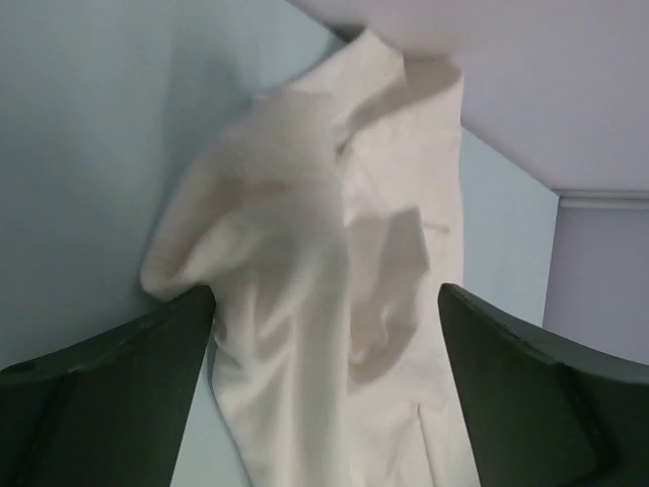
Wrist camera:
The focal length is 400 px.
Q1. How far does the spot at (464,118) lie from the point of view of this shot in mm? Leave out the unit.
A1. 309

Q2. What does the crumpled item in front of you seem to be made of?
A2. Soft fabric.

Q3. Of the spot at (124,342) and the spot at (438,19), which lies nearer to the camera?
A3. spot at (124,342)

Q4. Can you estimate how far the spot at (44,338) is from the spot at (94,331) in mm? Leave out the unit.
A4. 13

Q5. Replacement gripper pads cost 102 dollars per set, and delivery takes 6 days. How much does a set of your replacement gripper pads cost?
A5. 102 dollars.

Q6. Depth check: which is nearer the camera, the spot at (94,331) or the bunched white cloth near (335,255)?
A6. spot at (94,331)

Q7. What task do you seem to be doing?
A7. Probably picking up or handling a cloth.

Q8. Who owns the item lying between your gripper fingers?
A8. Can't tell from the photo.

